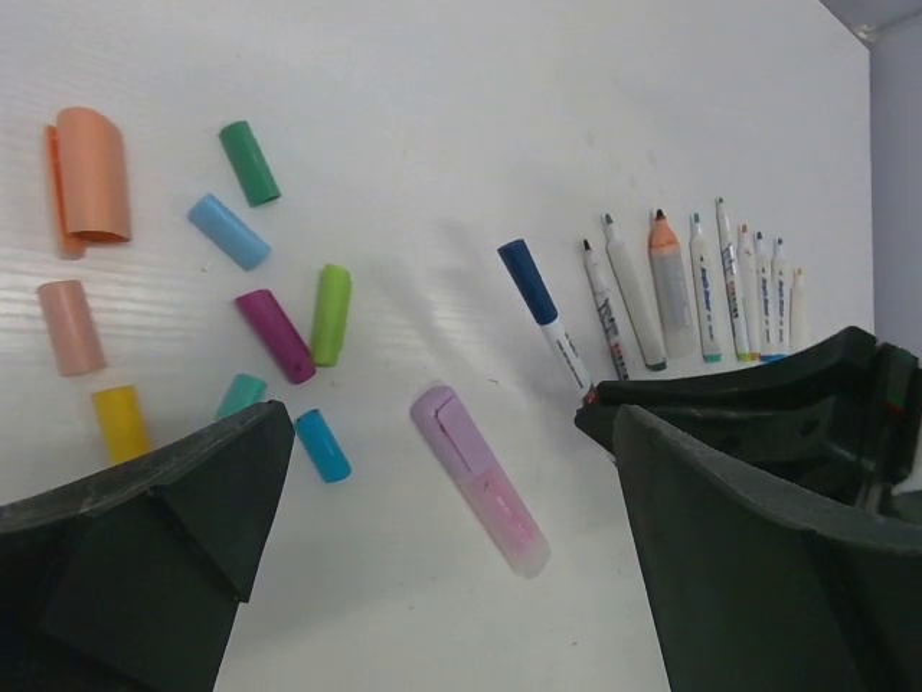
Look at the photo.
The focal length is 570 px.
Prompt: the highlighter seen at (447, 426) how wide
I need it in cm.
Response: 2.3 cm

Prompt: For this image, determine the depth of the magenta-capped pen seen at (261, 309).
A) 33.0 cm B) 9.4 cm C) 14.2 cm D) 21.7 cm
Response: D)

